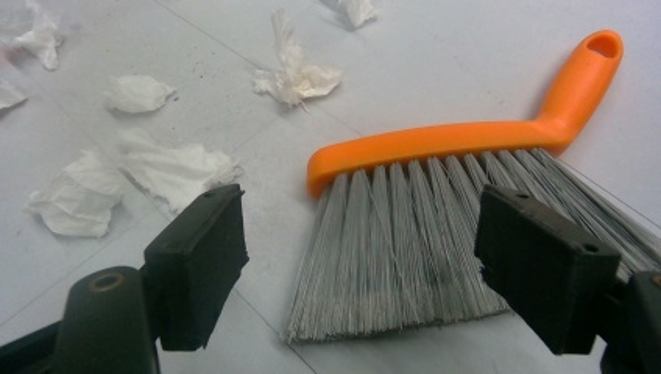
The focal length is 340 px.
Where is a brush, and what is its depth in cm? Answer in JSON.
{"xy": [392, 279], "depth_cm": 11.9}
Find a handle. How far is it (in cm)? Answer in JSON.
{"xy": [586, 74], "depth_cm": 17.3}
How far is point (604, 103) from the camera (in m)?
0.185
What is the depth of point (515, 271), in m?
0.078
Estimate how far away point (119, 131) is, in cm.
16.9
